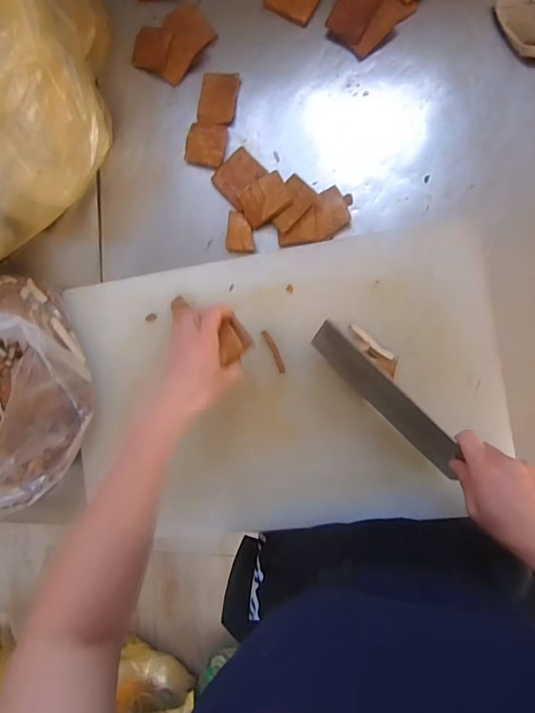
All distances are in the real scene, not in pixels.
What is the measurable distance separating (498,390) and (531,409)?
0.06 meters

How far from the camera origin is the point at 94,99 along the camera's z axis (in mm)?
571

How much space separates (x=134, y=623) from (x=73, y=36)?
1.55m

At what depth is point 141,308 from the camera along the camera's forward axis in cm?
60.1

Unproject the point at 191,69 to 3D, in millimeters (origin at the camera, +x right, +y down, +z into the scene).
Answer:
(-99, -377, 597)

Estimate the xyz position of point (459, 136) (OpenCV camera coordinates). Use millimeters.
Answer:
(227, -261, 539)

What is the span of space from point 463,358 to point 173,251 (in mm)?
397

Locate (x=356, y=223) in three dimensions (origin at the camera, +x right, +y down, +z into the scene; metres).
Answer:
(0.112, -0.166, 0.568)

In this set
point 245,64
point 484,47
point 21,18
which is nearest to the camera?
point 21,18

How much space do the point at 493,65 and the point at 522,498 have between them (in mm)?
483

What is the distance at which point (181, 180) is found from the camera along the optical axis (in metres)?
0.61

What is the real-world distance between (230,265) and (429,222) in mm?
249

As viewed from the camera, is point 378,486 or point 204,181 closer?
point 378,486

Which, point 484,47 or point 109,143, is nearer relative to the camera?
point 484,47

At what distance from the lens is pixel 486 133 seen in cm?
53.0

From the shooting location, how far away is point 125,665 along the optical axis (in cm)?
120.9

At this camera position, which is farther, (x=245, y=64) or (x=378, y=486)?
(x=245, y=64)

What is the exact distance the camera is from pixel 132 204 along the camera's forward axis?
634mm

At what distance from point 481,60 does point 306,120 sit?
21.2cm

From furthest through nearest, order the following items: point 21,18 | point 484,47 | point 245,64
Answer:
point 245,64
point 484,47
point 21,18

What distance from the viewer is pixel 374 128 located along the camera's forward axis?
56.9 centimetres

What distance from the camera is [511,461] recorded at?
417 mm

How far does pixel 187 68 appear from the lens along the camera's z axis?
0.60m
